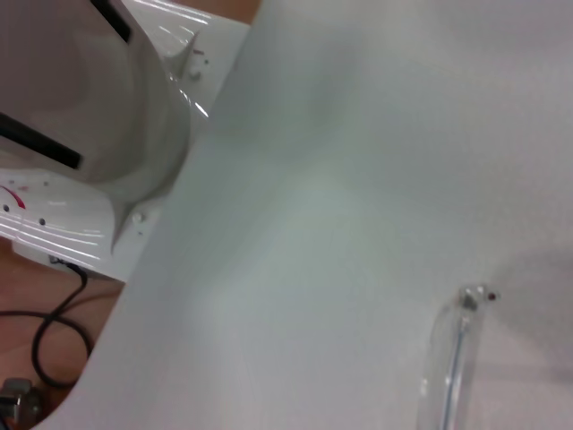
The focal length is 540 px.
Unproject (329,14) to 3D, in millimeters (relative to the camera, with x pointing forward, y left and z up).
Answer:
(230, -15, 85)

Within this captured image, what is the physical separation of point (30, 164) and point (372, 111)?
0.340 metres

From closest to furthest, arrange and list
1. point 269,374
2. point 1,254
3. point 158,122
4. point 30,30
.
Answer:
point 269,374 → point 30,30 → point 158,122 → point 1,254

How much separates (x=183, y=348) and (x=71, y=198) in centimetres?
44.9

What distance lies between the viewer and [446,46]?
0.740 ft

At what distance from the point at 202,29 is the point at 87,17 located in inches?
8.27

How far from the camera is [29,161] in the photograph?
45.2 cm

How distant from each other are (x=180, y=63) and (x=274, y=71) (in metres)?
0.411

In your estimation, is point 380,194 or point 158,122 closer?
point 380,194

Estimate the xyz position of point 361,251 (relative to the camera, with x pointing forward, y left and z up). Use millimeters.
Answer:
(216, -27, -14)

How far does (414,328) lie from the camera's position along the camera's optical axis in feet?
0.695

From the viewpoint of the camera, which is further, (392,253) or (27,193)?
(27,193)

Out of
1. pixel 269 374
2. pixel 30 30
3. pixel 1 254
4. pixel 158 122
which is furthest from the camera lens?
pixel 1 254

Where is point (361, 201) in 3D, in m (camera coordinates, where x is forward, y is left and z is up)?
(0.219, -0.028, 0.006)

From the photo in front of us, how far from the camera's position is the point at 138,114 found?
20.30 inches

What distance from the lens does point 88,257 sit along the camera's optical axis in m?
0.623

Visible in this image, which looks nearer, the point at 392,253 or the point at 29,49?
the point at 392,253

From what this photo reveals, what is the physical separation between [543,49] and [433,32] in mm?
45

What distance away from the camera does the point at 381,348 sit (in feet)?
0.694

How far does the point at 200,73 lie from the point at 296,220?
43.3 centimetres

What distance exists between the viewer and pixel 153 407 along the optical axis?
0.213m

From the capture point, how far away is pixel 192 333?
0.216m

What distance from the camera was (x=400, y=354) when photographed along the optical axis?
21.1cm
